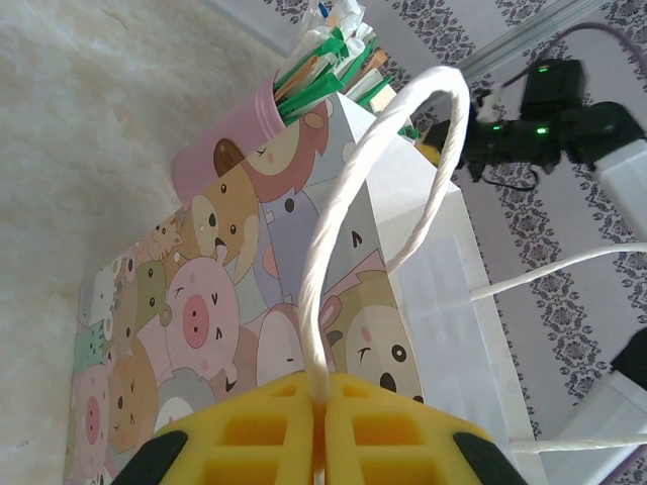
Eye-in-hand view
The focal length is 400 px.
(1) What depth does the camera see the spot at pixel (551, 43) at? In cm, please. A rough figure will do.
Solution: 75
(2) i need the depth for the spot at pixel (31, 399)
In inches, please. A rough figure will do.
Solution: 10
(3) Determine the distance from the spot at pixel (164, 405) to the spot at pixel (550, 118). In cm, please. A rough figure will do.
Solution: 53
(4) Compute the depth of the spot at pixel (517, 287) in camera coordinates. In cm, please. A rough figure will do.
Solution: 75
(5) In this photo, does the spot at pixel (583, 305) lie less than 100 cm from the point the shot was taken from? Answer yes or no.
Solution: Yes
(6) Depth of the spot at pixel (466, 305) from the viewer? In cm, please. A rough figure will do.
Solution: 22
